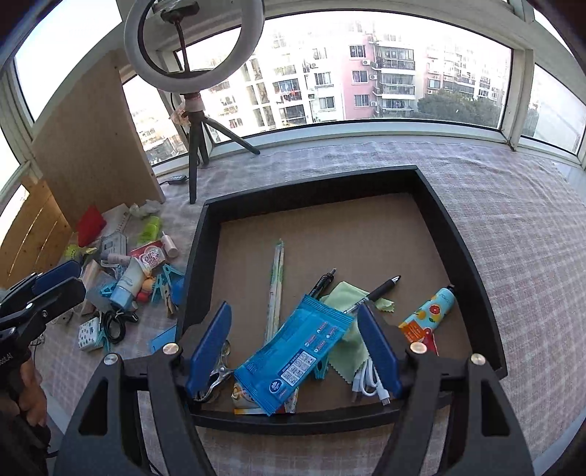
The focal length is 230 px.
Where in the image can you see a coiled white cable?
[366, 377]

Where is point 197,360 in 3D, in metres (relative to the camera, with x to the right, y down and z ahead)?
(-0.035, 0.042, 0.069)

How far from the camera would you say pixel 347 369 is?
0.201 m

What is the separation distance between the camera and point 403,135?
446mm

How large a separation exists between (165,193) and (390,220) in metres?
0.506

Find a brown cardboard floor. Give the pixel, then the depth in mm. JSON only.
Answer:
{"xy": [403, 244], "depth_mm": 282}

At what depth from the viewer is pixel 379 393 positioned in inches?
6.58

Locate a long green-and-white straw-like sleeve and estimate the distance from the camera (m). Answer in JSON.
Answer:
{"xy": [275, 289], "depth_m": 0.273}

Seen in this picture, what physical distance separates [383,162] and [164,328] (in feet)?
1.573

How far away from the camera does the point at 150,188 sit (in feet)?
1.429

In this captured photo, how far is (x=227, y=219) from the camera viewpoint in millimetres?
370

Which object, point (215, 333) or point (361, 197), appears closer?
point (215, 333)

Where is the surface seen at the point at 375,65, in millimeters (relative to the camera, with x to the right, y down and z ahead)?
(178, -387, 350)

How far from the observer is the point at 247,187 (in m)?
0.423

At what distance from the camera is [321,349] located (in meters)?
0.198

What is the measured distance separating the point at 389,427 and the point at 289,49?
62.9 centimetres

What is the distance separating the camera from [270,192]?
0.334 meters

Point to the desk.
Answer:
(512, 205)

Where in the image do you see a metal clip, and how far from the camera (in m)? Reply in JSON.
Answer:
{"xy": [220, 377], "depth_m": 0.206}

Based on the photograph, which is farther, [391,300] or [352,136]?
[352,136]

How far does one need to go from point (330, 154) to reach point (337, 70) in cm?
19.9

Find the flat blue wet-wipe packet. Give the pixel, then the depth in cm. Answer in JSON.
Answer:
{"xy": [293, 361], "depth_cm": 19.6}
